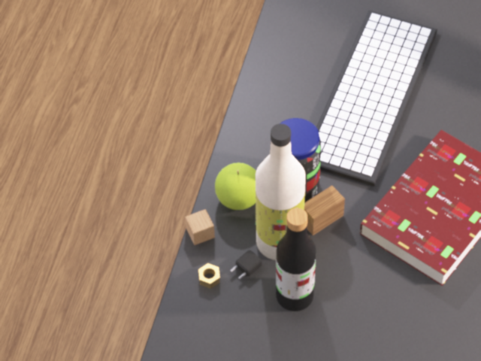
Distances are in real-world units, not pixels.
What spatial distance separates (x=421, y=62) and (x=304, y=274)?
54.4 centimetres

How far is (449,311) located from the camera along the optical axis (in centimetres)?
221.1

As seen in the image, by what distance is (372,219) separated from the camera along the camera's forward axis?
227.1 centimetres

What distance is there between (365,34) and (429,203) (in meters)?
0.384

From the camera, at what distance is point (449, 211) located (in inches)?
89.61

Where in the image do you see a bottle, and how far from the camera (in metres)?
[277, 191], 2.110 metres

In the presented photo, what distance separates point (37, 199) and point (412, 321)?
1.191 metres

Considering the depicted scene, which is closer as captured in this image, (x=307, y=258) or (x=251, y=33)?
(x=307, y=258)

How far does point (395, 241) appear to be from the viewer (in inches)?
88.45

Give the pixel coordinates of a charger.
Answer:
(247, 263)

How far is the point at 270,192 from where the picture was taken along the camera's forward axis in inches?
83.24

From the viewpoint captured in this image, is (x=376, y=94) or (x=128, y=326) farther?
(x=128, y=326)

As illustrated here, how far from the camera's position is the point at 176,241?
3.064 m

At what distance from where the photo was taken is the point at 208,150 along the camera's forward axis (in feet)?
10.496

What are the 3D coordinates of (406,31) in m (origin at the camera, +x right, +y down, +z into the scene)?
(0.299, -0.268, 2.517)

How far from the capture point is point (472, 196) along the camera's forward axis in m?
2.292

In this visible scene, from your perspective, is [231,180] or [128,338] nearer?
[231,180]

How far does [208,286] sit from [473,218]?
17.45 inches

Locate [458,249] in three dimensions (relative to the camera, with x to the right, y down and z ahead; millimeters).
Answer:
(347, 110, 2236)
